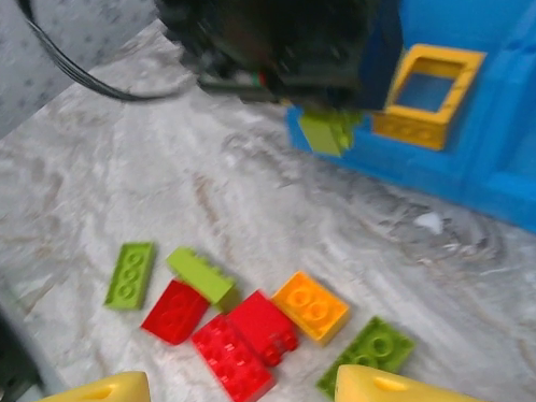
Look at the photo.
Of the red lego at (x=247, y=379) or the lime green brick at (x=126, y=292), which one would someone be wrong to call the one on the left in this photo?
the red lego
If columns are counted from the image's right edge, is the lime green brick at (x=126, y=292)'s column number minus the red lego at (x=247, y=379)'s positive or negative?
positive
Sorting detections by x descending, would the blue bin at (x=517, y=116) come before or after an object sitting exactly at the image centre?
before
